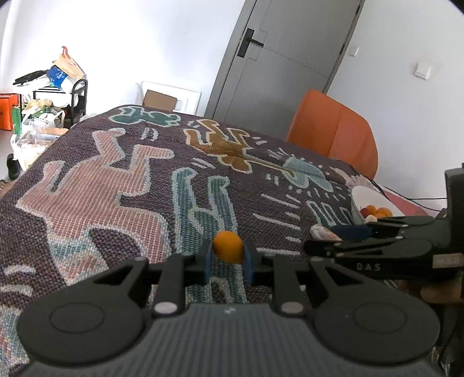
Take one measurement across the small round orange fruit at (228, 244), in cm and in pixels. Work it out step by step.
Physical size ≈ 2.3 cm
Endpoints: (228, 230), (228, 263)
Size in pixels = 263 − 230 = 33 px
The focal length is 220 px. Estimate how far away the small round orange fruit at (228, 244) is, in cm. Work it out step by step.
Depth = focal length × physical size ÷ size in pixels = 220 × 2.3 ÷ 33 = 15.3 cm
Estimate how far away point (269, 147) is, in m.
0.431
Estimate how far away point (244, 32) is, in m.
1.225
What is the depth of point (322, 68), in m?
1.426
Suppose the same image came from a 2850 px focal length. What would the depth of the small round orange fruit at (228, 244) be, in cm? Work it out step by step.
Depth = focal length × physical size ÷ size in pixels = 2850 × 2.3 ÷ 33 = 198.6 cm
